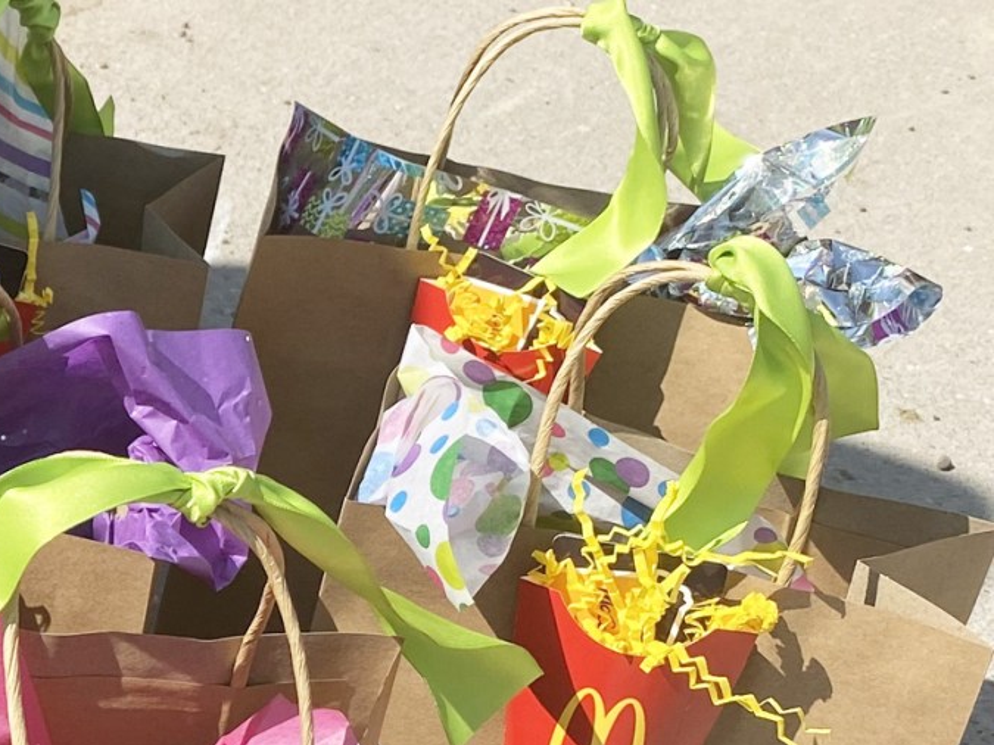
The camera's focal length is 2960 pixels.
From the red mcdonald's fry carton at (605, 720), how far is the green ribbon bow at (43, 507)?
Straight line: 28.8 cm.
